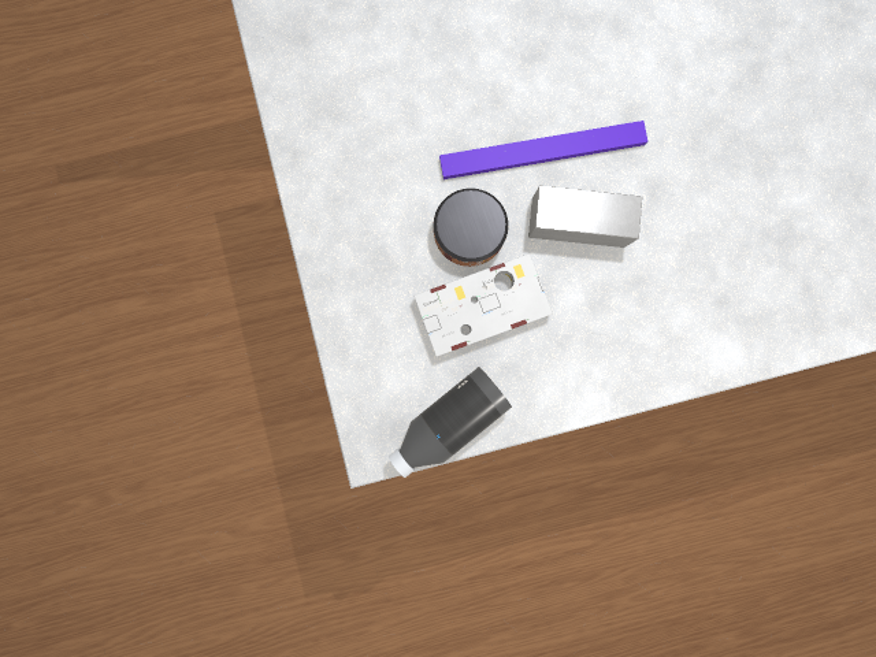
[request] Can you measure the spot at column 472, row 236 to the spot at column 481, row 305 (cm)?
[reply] roughly 8 cm
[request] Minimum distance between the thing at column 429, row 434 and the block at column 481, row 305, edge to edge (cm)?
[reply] roughly 3 cm
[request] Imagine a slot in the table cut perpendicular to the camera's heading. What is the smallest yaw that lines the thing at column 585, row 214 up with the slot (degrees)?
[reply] roughly 6 deg
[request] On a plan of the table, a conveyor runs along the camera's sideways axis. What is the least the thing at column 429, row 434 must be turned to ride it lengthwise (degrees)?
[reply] roughly 39 deg
